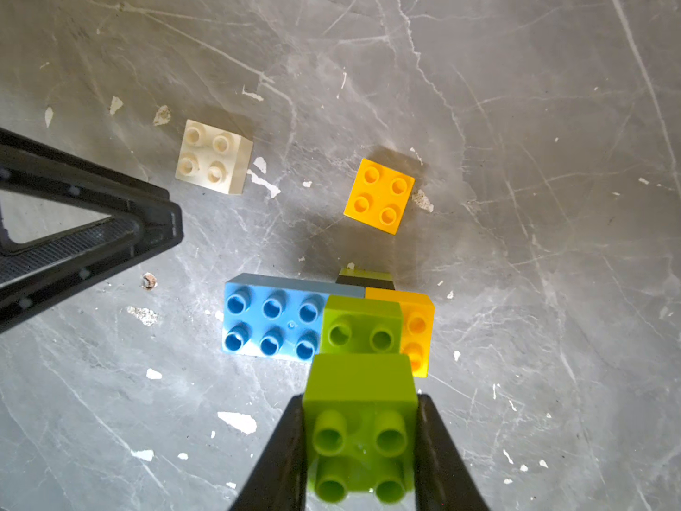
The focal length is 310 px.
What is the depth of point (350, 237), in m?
0.196
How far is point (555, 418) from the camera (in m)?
0.202
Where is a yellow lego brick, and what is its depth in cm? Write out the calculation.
Pixel: (380, 191)
Edges: (353, 186), (405, 207)
Size in pixels = √((405 - 353)² + (207 - 186)²) = 56 px
Physical size ≈ 3.1 cm
Depth = focal length · physical size / size in pixels = 310 · 3.1 / 56 = 17.2 cm
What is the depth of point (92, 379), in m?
0.208
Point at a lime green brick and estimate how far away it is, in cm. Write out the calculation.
Pixel: (362, 322)
Edges: (322, 323), (401, 331)
Size in pixels = √((401 - 322)² + (331 - 323)²) = 79 px
Physical size ≈ 3.0 cm
Depth = focal length · physical size / size in pixels = 310 · 3.0 / 79 = 11.8 cm
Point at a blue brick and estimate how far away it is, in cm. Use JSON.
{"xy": [272, 307], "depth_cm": 14.2}
